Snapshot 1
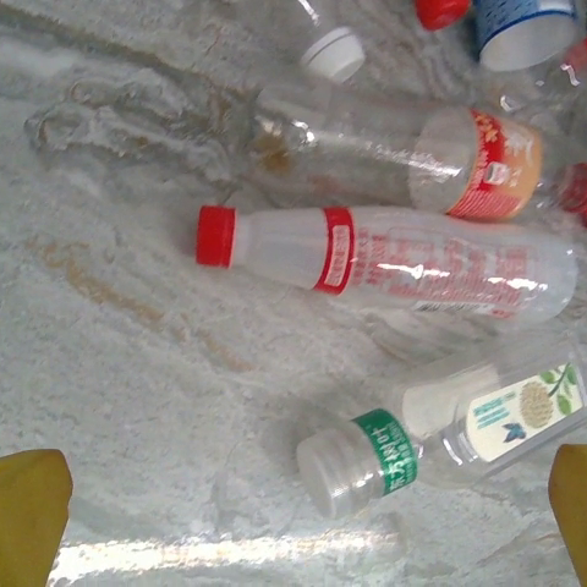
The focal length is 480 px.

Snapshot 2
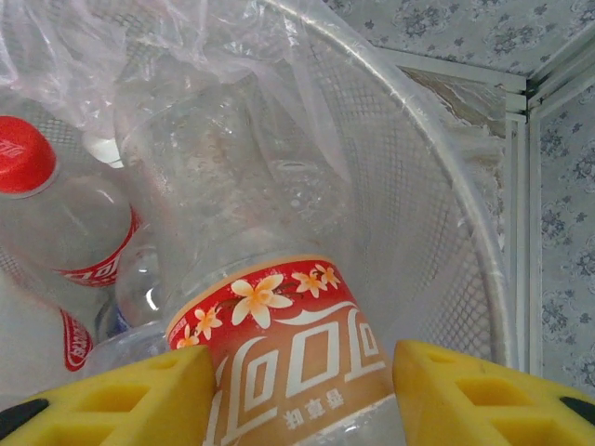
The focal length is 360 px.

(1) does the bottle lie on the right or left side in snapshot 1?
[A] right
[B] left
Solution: [A] right
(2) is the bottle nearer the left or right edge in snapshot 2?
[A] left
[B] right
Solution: [A] left
